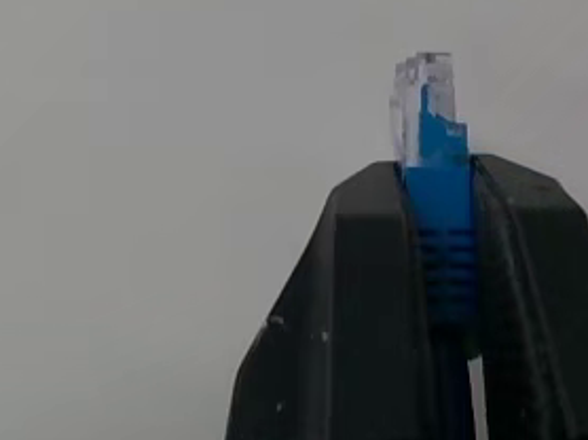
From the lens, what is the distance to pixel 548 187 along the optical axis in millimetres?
80

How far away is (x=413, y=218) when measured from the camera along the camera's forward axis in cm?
8.2

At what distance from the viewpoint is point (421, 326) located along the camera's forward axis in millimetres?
67

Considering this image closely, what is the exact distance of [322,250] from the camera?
0.07 metres

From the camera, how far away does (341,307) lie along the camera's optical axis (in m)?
0.07

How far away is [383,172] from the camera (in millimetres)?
87

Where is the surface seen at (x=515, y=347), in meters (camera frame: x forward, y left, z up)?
(0.069, -0.018, -0.010)

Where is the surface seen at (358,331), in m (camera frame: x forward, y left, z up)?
(0.067, -0.005, -0.009)

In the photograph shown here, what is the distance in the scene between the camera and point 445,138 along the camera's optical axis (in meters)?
0.09

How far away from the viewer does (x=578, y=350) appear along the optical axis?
0.210ft

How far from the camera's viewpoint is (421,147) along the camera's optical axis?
3.57 inches

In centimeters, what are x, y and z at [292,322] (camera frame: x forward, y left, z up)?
(7.1, 0.0, -0.8)
